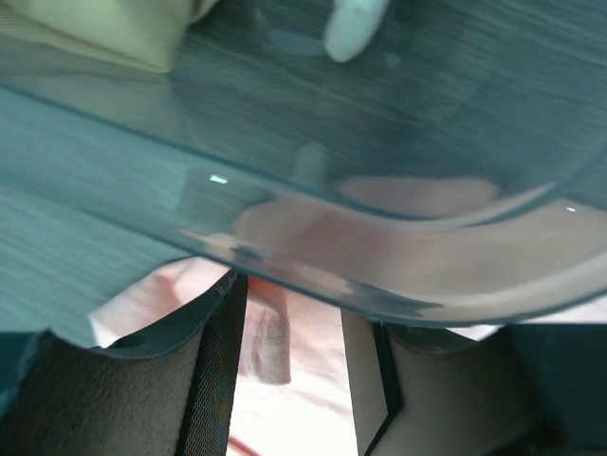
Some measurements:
Q: how far past pixel (179, 412) is pixel (76, 77), depth-wise
A: About 9.7 cm
Q: Estimate how far from the lens pixel (139, 108) is.
A: About 15.8 cm
Q: Find the real distance, not the image one, between pixel (459, 169) and pixel (436, 121).
A: About 2.0 cm
Q: Depth to pixel (502, 164), please.
A: About 13.1 cm
Q: what is distance of pixel (337, 167) to the camera
A: About 14.6 cm
Q: distance pixel (502, 164) and pixel (179, 412)
A: About 12.7 cm
Q: How far from pixel (76, 77) is pixel (337, 167)?
A: About 12.1 cm
Q: Is pixel (459, 169) out past 6 cm from the camera? True or false?
A: True
